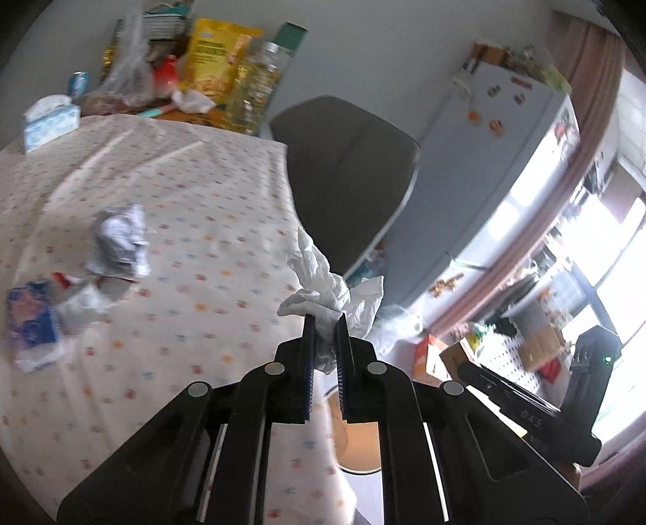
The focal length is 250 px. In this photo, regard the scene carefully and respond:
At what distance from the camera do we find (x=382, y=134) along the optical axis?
64.8cm

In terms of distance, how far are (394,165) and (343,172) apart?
0.158 meters

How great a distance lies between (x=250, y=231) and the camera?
0.929 ft

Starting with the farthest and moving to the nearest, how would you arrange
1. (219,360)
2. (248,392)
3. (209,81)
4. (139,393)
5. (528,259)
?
(528,259) > (209,81) > (219,360) > (139,393) > (248,392)

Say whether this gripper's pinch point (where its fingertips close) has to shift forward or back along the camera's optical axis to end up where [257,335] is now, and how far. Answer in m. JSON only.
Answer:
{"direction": "forward", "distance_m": 0.065}

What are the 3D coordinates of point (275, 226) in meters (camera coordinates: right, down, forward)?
(-0.061, -0.041, 0.311)

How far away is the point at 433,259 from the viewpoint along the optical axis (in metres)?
0.981

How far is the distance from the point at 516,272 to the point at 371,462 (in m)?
1.388

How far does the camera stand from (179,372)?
144 mm

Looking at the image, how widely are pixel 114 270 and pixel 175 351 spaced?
92 mm

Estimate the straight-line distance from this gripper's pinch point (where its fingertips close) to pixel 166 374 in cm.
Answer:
12.1

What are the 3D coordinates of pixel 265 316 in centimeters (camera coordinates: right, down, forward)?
(-5.1, 5.1, 21.3)

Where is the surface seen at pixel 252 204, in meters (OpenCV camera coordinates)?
(-0.096, -0.074, 0.325)

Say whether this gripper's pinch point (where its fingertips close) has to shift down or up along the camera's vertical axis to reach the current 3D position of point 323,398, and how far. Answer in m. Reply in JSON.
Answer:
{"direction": "down", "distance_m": 0.082}

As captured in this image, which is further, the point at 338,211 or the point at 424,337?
the point at 424,337

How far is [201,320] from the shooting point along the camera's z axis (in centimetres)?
18.2

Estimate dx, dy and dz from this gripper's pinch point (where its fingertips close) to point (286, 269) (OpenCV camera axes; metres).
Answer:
(-0.039, -0.023, 0.135)

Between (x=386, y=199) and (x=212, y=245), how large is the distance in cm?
47.2

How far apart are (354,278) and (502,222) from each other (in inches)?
27.26

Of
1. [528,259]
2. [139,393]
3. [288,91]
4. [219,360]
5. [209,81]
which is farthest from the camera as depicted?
[528,259]

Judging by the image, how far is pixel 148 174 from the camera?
10.73 inches

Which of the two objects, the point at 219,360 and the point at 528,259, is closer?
the point at 219,360

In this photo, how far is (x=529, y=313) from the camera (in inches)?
79.23

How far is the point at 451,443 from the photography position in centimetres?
4.4

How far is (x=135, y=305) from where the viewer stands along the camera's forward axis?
0.520ft

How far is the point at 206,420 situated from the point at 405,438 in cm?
5.4

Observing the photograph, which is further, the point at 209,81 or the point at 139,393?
the point at 209,81
